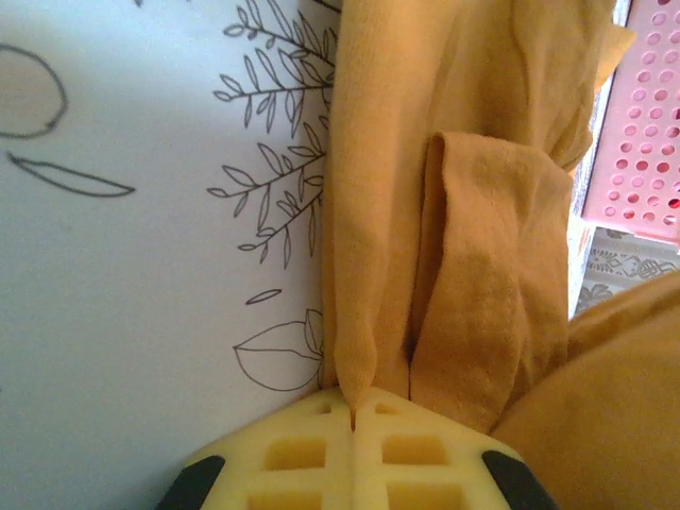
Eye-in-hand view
**What's the range from the camera to the cloth at (468, 214), in centimeters?**
9.1 centimeters.

**I want to know how far the spot at pixel (547, 125) is from the camera. I need it in centimeters.**
12.2 centimeters.

**Estimate the true distance between the spot at pixel (282, 340) and the cloth at (468, 214). I need it in centimeters.**
4.8 centimeters.

